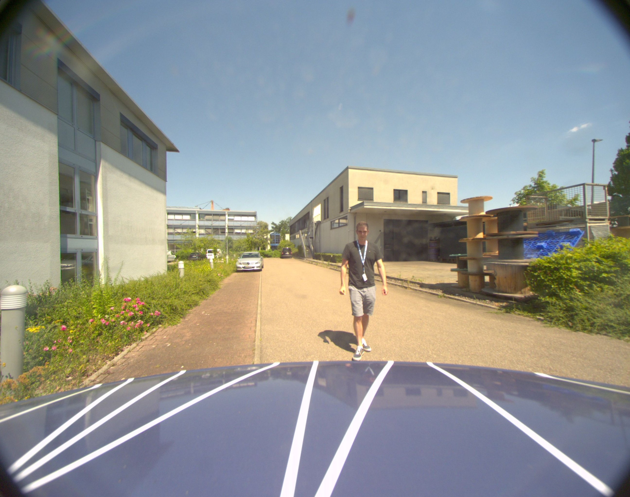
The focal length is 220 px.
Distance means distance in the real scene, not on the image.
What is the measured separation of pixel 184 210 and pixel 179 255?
587 inches

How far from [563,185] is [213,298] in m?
28.2

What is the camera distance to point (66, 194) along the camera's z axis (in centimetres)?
913

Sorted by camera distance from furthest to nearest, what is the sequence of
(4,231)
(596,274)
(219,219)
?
1. (219,219)
2. (4,231)
3. (596,274)

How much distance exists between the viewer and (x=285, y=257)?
122ft

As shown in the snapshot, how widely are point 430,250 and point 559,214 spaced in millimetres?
17178

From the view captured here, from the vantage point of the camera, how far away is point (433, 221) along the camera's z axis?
23.0 m

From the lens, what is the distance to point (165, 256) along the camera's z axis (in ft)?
48.8

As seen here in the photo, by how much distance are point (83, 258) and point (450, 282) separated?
15.4 metres

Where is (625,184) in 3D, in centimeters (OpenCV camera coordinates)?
(1783, -386, 1276)

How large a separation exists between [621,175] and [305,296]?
20.0 metres

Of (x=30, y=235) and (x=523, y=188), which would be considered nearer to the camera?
(x=30, y=235)

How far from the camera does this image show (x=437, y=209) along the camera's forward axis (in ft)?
64.1

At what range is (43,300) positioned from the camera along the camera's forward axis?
427 centimetres

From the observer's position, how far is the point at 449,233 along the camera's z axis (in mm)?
19551

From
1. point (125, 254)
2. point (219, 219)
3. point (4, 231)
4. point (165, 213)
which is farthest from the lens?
point (219, 219)

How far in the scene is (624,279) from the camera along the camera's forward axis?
13.8 ft

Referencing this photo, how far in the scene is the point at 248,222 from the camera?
5027 centimetres

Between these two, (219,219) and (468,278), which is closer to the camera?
(468,278)

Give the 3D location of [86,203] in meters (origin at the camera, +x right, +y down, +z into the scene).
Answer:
(-9.65, -1.98, 9.31)

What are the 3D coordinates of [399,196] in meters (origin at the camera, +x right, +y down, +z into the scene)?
(8.33, -5.45, 22.23)

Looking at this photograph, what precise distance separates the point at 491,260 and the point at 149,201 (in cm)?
1679

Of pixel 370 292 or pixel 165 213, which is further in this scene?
pixel 165 213
